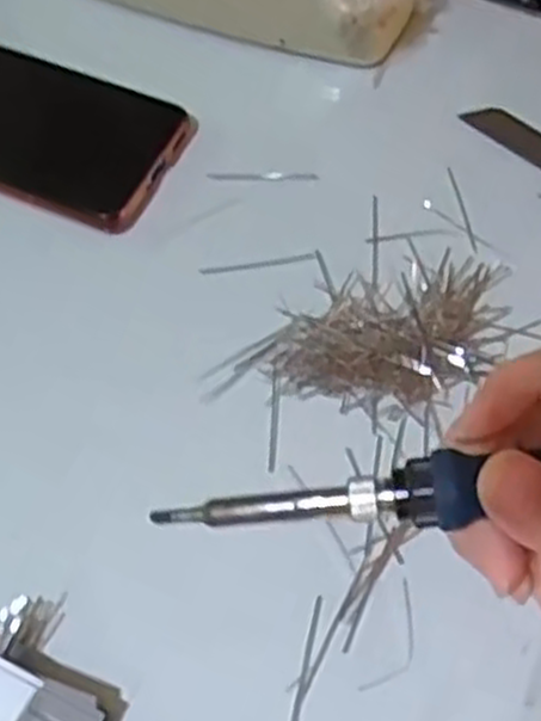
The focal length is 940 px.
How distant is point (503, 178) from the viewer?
42.4cm

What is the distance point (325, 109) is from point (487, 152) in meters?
0.077

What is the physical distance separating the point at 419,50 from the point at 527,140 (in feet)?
0.237

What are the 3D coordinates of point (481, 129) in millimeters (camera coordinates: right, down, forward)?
(97, -106, 437)

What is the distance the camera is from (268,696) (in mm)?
315

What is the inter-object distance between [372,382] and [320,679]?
11.4cm

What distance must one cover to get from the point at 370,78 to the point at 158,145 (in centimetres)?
10.7

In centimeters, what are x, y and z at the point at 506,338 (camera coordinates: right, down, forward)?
(9.5, -0.9, 38.0)

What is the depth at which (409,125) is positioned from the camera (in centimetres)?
43.3

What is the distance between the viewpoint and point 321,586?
1.088 ft

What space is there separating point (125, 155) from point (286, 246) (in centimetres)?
8.7

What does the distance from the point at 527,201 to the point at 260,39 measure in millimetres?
153

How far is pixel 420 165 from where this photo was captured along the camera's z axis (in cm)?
42.5

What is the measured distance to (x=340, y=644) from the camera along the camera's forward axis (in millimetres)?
322

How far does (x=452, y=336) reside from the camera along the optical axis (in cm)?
37.6

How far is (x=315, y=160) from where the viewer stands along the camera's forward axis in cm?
42.3

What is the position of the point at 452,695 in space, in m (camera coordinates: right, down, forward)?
(0.061, 0.112, 0.314)

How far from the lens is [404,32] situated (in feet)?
1.483
